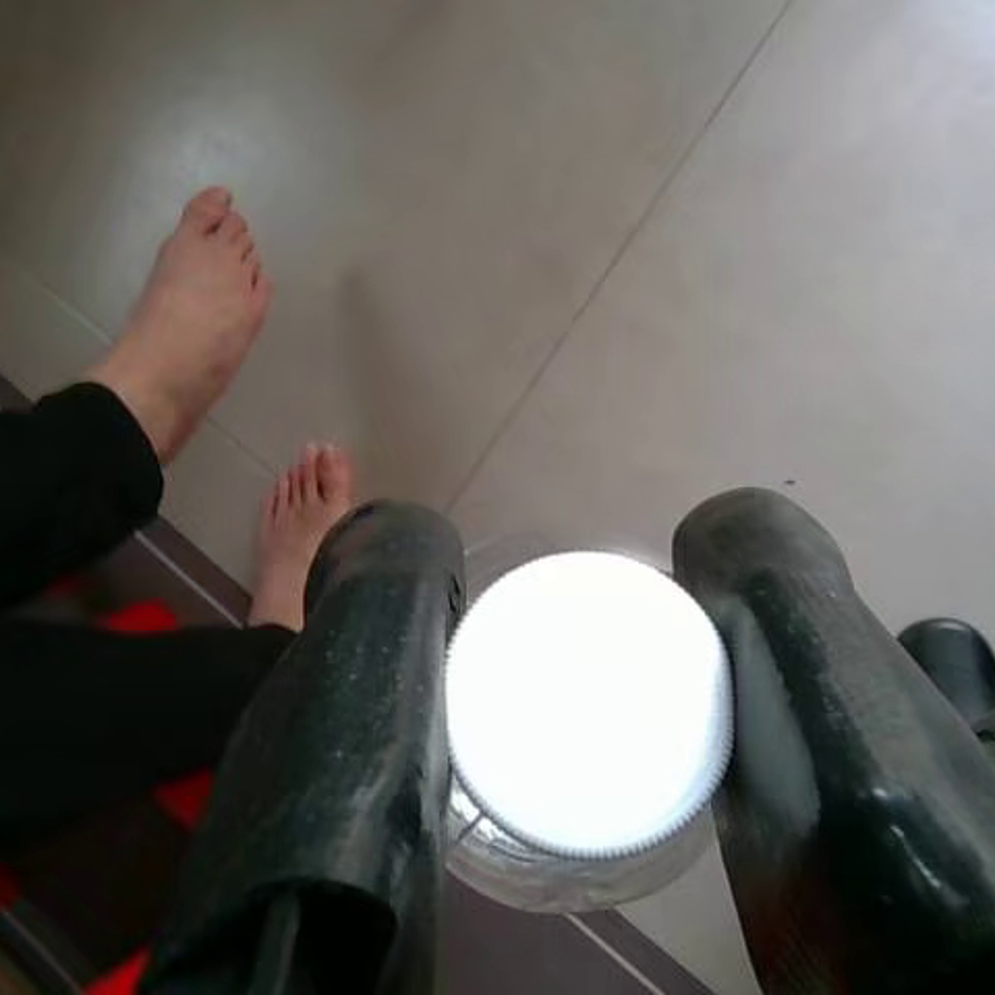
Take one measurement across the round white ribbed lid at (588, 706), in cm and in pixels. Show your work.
Actual size ~ 2.7 cm
Endpoints: (588, 552), (588, 859)
Apparent size = 859 - 552 = 307 px
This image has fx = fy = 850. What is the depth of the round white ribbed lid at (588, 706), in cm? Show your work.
Depth = focal length * actual size / apparent size = 850 * 2.7 / 307 = 7.5 cm
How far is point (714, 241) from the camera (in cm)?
62.1
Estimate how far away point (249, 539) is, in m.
0.76
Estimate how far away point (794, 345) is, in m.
0.60
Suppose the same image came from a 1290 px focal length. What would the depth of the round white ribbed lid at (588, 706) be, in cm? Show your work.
Depth = focal length * actual size / apparent size = 1290 * 2.7 / 307 = 11.3 cm
